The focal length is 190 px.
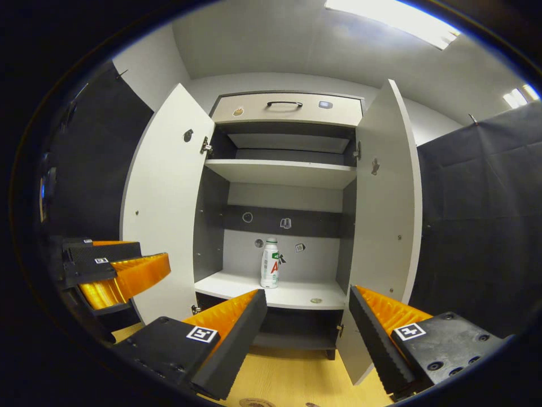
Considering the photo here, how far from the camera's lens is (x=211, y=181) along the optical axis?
61.3cm

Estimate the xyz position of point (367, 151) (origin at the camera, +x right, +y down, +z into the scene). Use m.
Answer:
(0.232, -0.150, 0.382)

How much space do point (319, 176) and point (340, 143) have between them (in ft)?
0.647

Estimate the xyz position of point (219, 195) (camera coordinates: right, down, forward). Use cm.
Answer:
(-20.2, -3.6, 68.2)

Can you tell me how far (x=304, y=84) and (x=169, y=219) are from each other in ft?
6.600

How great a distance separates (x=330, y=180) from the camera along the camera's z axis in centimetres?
58.9

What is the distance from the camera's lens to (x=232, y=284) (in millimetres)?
563

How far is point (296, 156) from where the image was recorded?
30.16 inches

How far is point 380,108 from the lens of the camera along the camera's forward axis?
292 mm

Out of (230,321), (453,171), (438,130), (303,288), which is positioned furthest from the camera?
(438,130)

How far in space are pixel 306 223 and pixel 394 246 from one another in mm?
477

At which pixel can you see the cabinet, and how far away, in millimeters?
(286, 169), 548 millimeters

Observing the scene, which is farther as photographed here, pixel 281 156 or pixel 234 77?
pixel 234 77

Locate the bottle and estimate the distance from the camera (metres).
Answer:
(270, 271), 0.557 metres

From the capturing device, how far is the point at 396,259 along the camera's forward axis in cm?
21.4

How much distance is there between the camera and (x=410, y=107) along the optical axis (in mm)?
1408

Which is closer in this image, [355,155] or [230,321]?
[230,321]

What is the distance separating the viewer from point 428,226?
82.6 cm

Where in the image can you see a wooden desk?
[286,379]

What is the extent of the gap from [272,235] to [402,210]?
0.546m
